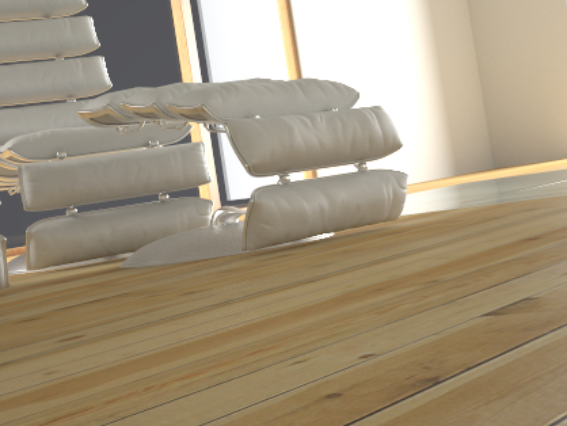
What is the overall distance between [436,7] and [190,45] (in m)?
2.60

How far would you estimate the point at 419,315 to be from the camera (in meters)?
1.22

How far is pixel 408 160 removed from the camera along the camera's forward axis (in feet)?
25.7

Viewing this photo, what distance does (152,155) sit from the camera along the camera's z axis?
133 inches

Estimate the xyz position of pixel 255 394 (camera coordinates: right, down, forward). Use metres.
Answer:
(-0.02, 0.13, 0.90)

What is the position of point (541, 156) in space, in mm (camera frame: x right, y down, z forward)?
(1834, -404, 8602)

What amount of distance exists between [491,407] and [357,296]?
2.44 feet

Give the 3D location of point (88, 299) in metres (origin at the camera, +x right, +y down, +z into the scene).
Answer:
(-0.34, 0.15, 2.09)

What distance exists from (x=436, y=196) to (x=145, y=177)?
5.52 feet

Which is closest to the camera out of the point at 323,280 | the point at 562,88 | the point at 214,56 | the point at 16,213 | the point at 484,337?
the point at 484,337

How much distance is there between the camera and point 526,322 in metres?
1.06

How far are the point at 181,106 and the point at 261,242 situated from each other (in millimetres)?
363

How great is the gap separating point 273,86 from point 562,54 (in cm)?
597

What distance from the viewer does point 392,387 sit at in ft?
2.79

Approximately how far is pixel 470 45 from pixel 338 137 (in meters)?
6.18

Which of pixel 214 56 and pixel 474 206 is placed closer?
pixel 474 206

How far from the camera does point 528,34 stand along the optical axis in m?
8.55

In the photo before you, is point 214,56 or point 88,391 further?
point 214,56

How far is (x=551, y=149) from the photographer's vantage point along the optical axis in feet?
28.1

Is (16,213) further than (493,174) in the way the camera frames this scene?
No

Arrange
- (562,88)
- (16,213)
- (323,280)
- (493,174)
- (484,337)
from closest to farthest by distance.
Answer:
(484,337) → (323,280) → (16,213) → (493,174) → (562,88)

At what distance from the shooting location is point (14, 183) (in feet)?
11.8

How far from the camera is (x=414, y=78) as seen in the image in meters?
8.03
